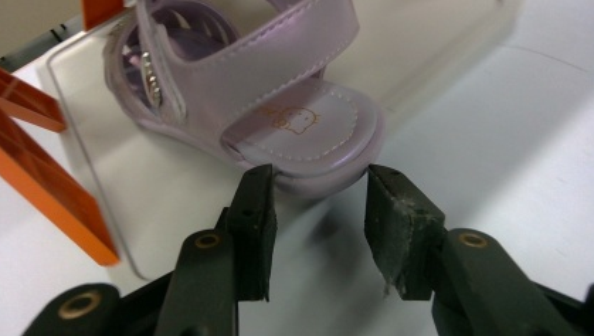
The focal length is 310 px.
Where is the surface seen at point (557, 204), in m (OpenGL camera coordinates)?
(0.095, -0.013, -0.111)

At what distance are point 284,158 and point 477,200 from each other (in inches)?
3.10

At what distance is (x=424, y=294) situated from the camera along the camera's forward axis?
75mm

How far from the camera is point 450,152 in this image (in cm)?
13.2

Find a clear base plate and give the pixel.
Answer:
[107,209]

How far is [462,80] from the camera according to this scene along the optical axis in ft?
0.498

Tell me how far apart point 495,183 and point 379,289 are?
0.063 m

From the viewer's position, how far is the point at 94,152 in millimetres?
172

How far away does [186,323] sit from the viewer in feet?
0.159

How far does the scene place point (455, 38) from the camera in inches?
6.25

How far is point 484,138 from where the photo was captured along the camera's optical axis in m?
0.132

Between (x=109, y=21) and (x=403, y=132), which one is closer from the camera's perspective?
(x=403, y=132)

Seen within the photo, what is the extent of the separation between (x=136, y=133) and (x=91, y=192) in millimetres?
39

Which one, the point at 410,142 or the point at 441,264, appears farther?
the point at 410,142

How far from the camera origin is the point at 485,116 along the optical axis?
13.8 centimetres

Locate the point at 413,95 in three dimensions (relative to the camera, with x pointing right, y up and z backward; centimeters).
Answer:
(5.4, 3.3, -14.2)

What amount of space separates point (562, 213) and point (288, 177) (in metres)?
0.100

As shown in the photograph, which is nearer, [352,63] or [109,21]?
[352,63]
